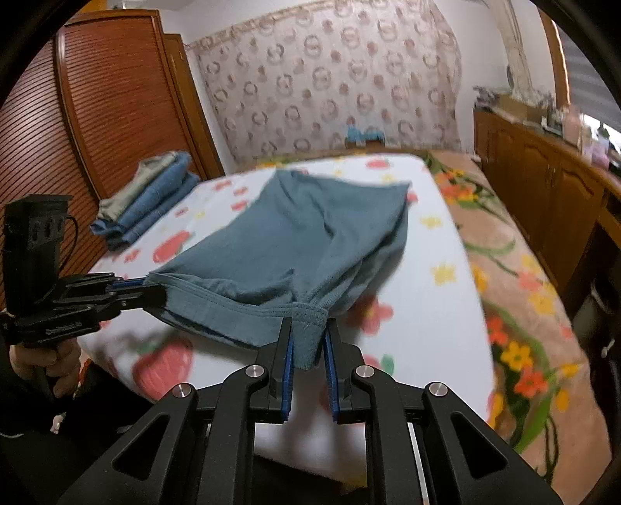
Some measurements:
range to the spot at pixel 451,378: 5.2 inches
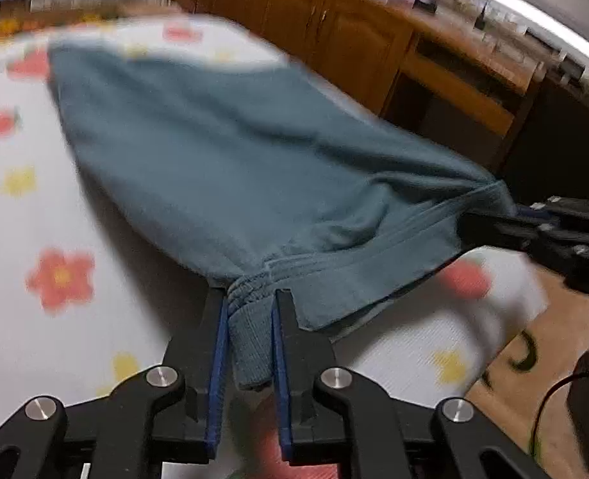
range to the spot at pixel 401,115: 57.7 inches
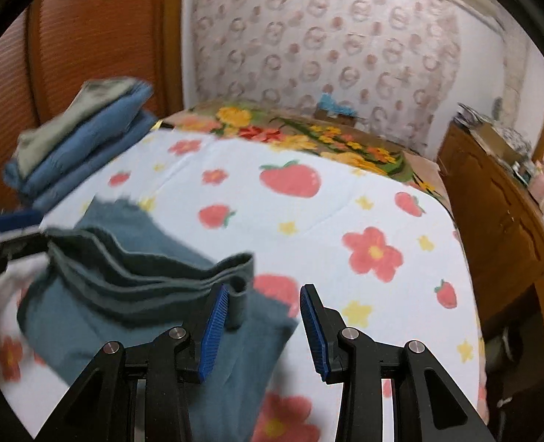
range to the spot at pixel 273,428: 4.1 inches
